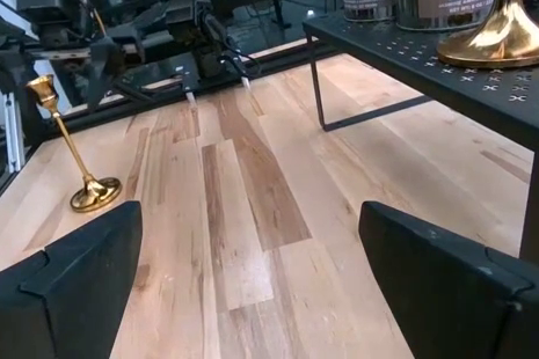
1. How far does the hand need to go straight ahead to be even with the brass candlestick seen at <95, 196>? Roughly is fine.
13 in forward.
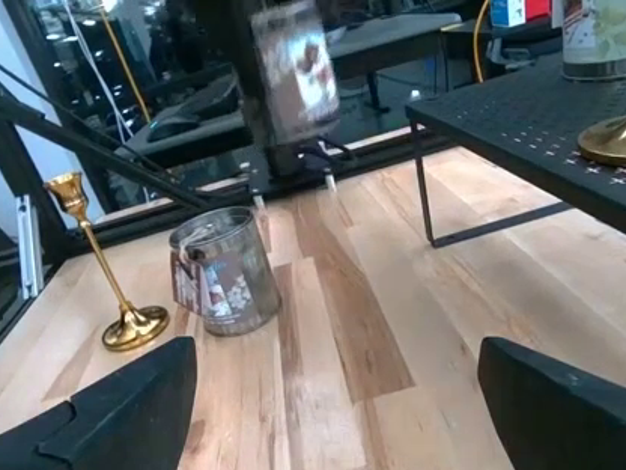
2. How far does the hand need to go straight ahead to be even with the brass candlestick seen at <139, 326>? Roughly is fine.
13 in forward.
